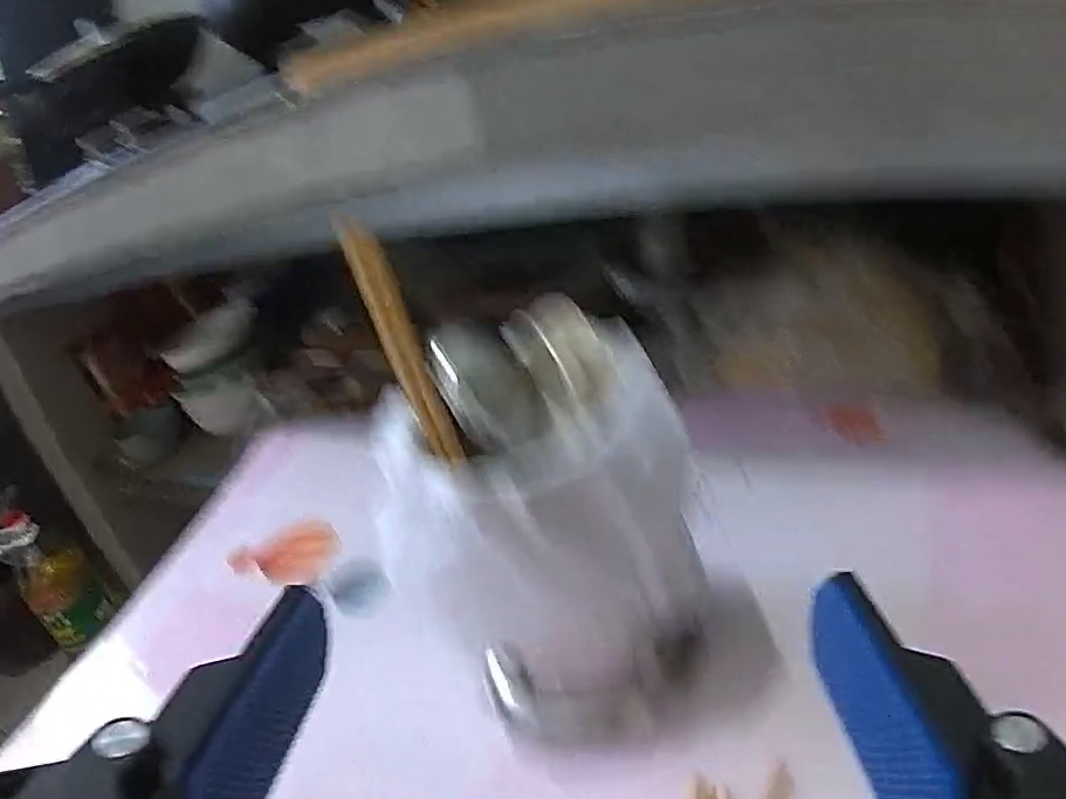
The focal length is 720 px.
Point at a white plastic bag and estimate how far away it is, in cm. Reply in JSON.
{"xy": [556, 552], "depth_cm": 25.9}
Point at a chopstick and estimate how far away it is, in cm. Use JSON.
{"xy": [360, 246], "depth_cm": 28.7}
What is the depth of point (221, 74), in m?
1.04
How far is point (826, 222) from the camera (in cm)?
61.7
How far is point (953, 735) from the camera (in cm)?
7.2
